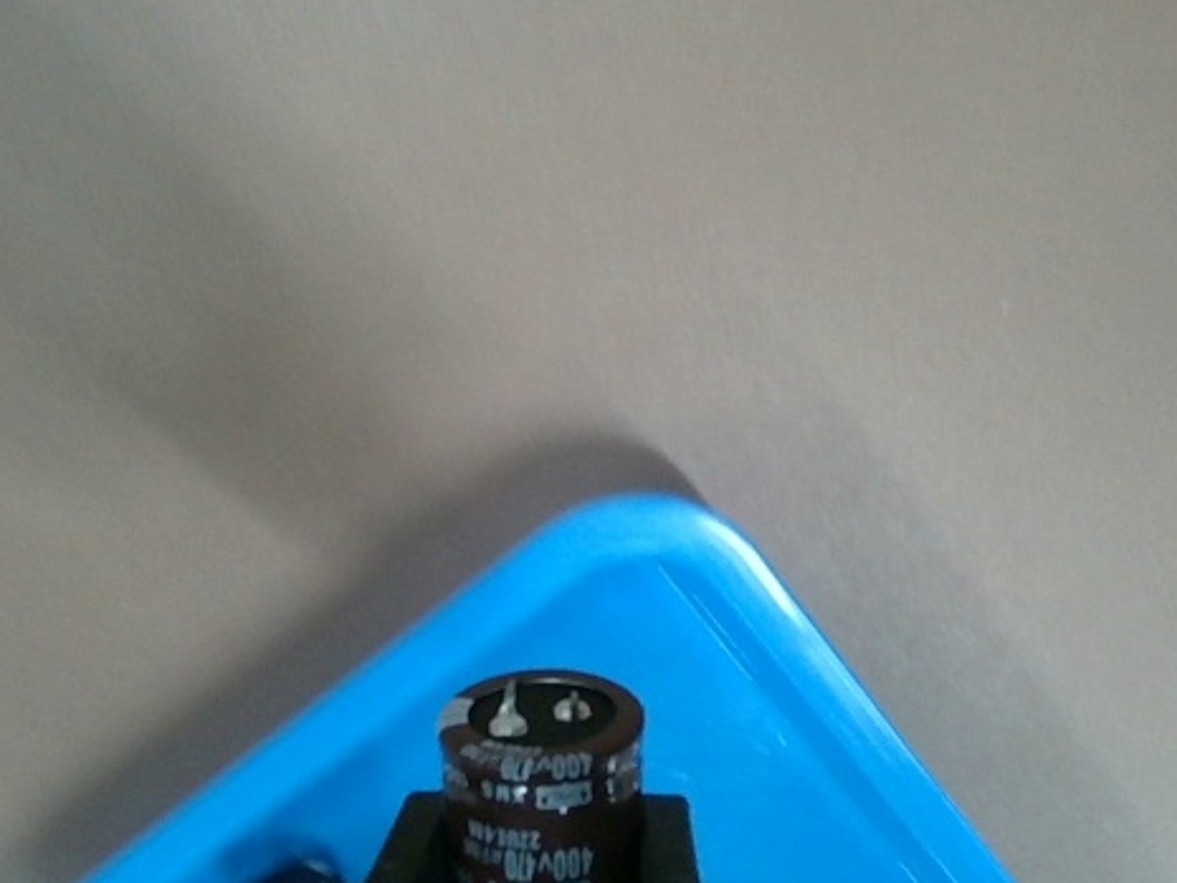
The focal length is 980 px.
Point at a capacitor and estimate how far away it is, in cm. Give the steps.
Position in the image: (540, 843)
Edges: (454, 852), (641, 852)
Size in pixels = 641 - 454 = 187 px
Actual size ~ 2.7 cm
Depth = focal length * actual size / size in pixels = 980 * 2.7 / 187 = 14.1 cm
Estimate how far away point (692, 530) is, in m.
0.23
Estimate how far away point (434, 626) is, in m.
0.23
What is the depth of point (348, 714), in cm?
23.3
